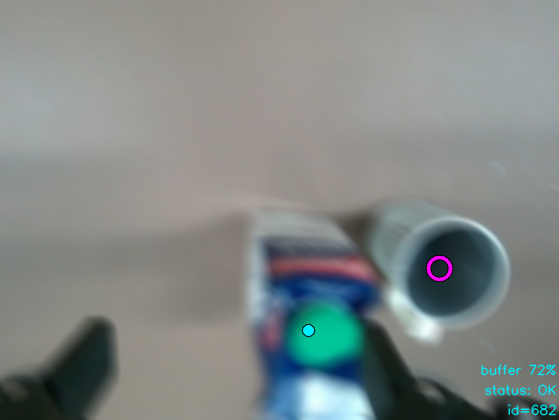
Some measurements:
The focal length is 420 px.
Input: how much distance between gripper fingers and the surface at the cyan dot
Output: 5.4cm
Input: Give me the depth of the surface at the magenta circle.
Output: 38.4cm
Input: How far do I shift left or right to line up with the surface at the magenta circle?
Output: 17.3cm right
